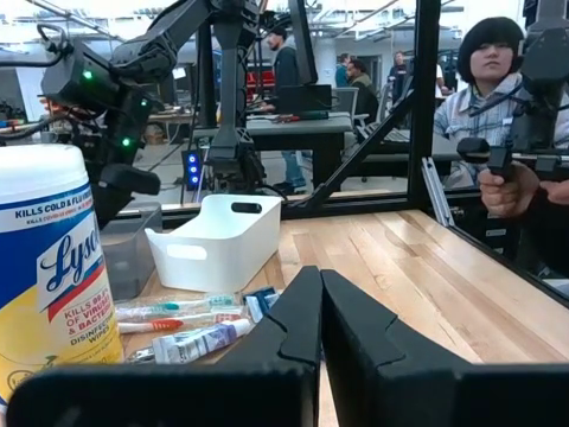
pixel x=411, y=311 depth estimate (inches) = 15.9
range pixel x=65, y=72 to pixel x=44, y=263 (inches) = 10.0
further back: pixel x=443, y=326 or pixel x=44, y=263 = pixel x=443, y=326
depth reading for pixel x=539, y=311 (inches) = 15.4
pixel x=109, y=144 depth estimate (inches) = 17.1
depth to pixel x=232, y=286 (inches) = 18.4
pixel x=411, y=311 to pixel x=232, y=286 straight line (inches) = 8.2
